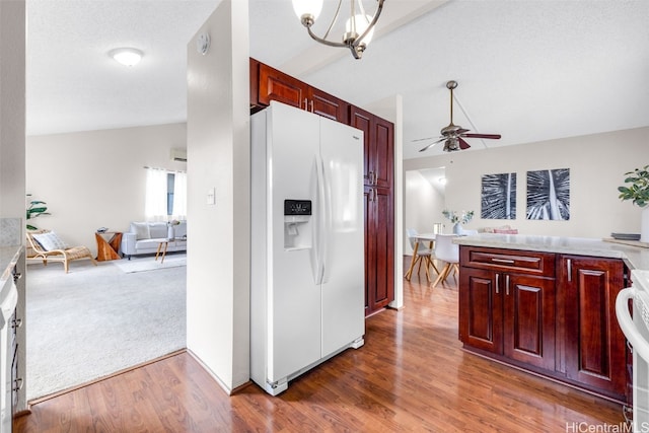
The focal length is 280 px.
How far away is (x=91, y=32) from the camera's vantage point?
2752mm

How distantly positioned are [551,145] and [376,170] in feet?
14.8

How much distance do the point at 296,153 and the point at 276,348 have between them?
4.02 ft

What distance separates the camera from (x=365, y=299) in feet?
9.34

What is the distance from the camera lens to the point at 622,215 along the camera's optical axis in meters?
4.76

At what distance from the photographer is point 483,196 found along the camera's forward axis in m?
6.11

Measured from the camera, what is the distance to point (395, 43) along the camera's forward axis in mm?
3092

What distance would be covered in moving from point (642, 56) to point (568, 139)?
2.30 meters

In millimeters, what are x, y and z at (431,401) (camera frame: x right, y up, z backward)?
(637, -1099, -1688)

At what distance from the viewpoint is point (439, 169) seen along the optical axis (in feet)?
23.1

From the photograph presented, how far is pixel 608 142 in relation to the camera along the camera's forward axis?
488 centimetres

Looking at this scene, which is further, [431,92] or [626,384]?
[431,92]

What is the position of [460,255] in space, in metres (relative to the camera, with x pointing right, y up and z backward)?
(1.07, -0.30, -2.23)

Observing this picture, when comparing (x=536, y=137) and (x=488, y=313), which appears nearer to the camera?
(x=488, y=313)

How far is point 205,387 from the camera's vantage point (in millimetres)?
1816

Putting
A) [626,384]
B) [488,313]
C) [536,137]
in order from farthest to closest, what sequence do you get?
[536,137]
[488,313]
[626,384]

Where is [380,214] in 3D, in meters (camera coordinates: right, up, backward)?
(0.61, 0.02, -3.07)

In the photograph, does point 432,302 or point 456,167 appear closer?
point 432,302

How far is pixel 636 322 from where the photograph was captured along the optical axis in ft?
3.29

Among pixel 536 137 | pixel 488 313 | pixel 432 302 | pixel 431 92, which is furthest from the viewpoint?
pixel 536 137

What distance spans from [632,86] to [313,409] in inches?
215

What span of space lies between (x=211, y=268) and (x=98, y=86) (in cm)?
389

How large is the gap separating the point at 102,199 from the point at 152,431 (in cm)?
668
